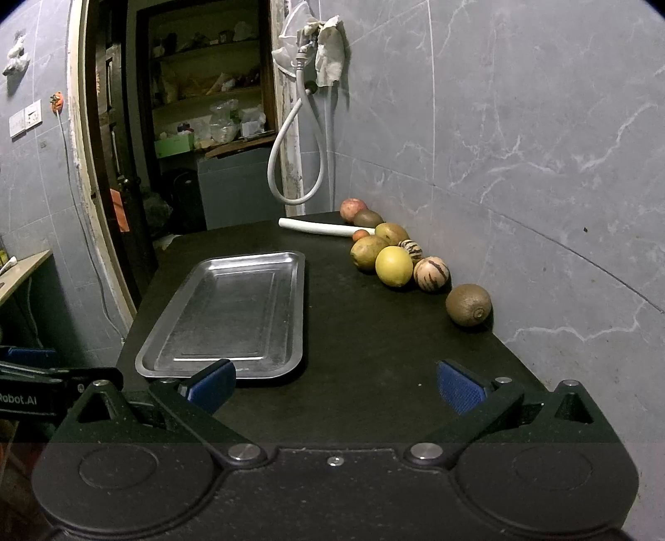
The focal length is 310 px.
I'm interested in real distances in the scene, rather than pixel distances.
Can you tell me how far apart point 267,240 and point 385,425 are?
19.34 inches

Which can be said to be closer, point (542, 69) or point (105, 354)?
point (542, 69)

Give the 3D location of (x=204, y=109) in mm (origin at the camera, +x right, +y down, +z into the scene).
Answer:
(-929, -1248, 1788)

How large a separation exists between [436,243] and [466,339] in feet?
0.573

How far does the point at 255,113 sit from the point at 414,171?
6.161ft

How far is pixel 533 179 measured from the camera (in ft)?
0.842

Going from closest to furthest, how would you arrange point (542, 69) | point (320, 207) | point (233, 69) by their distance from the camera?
point (542, 69), point (320, 207), point (233, 69)

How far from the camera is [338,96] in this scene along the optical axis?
75.6cm

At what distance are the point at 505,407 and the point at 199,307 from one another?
0.451 meters

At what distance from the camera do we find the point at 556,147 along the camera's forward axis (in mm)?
214

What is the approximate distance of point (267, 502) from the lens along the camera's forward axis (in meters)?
0.041

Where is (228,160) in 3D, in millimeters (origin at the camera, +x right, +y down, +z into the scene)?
(-470, -548, 1220)

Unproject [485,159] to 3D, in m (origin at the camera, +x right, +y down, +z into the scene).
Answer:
(0.177, -0.152, 0.319)

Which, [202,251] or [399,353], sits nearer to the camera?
[399,353]

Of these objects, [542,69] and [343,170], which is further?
[343,170]

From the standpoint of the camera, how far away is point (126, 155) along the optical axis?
4.205 ft

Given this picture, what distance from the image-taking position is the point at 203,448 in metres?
0.053

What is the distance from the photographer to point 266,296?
0.461m

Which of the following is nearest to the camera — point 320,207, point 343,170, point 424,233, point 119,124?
point 424,233

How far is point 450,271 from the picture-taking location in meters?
0.447

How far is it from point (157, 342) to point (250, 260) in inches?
9.56

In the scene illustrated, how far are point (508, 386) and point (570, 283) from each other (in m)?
0.231

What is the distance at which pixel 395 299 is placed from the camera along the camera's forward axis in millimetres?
442
